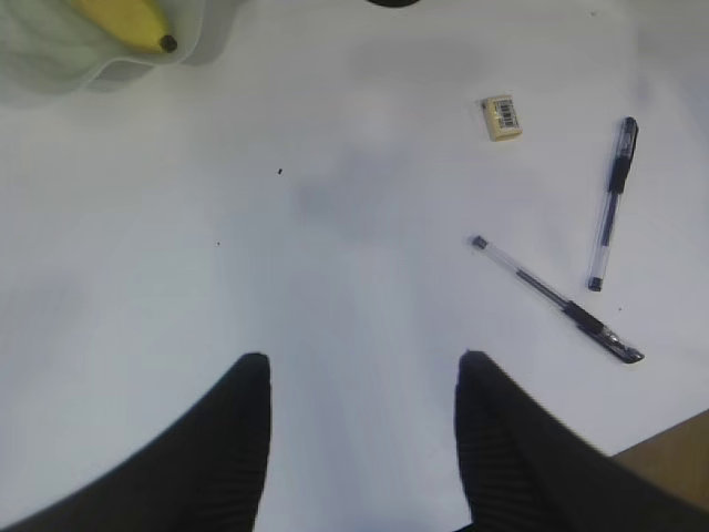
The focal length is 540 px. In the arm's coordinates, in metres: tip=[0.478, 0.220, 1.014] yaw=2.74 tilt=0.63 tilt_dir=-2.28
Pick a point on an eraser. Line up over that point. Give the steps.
Eraser: pixel (501, 118)
Spot straight below the gripper: (277, 377)
Gap right in the picture ≈ 0.161 m
Gap up in the picture ≈ 0.194 m
Picture right, in the arm's axes = (cos(yaw), sin(yaw)) = (cos(2.74), sin(2.74)) = (-0.920, 0.391)
Picture up, in the arm's axes = (-sin(yaw), cos(yaw)) = (-0.391, -0.920)
Move = gap right × picture right + gap up × picture up = 0.161 × (-0.920, 0.391) + 0.194 × (-0.391, -0.920) = (-0.224, -0.116) m
Target = tip + move = (0.478, 0.220) + (-0.224, -0.116) = (0.254, 0.104) m
Distance to move = √((-0.224)² + (-0.116)²) = 0.252 m
Lined up before the move (within 0.02 m)? 0.252 ≥ 0.02, so no
